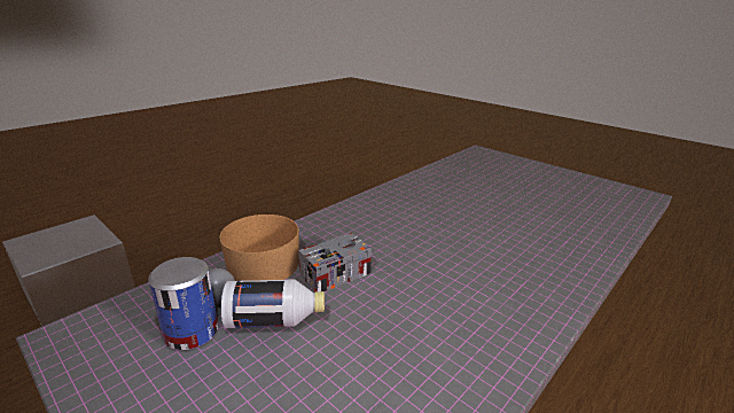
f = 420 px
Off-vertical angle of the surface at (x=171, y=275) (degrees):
90°
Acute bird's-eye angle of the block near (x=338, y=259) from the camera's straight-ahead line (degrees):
55°
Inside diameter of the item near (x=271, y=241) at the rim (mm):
132 mm
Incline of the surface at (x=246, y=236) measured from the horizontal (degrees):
86°
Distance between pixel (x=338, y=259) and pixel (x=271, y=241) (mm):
189 mm
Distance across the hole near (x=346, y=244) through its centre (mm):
31 mm
